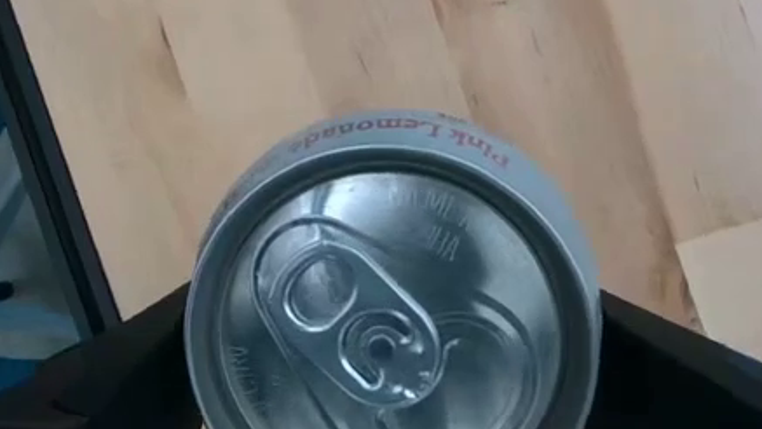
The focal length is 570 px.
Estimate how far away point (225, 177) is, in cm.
20.2
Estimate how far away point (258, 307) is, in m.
0.081
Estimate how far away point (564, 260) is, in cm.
7.6
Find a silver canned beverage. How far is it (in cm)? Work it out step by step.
Position in the image: (394, 313)
Endpoints: (189, 312), (598, 312)
Size in the image = 598 - 189 = 409 px
Real size ≈ 5.7 cm
Depth = focal length · real size / size in the image = 570 · 5.7 / 409 = 7.9 cm
